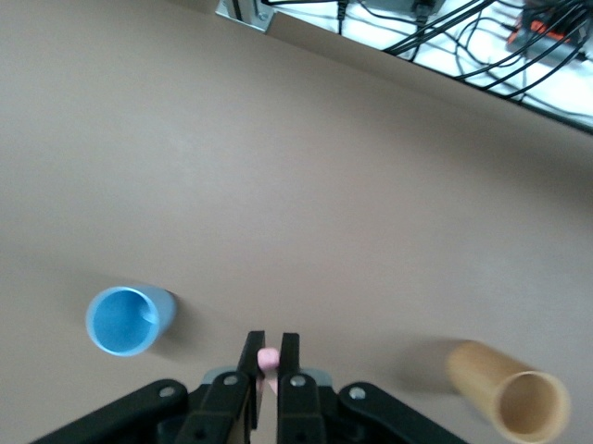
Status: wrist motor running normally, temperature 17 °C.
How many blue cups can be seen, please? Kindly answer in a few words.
One blue cup
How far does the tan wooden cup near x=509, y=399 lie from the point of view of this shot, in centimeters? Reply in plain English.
46.9 cm, roughly.
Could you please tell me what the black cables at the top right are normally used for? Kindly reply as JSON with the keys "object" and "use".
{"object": "black cables", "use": "carrying power or data between devices"}
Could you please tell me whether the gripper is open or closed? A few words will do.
Nearly closed, on something pink
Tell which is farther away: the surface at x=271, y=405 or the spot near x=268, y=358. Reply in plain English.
The surface at x=271, y=405 is further away.
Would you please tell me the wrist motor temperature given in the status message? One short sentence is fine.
The wrist motor temperature is 17 °C.
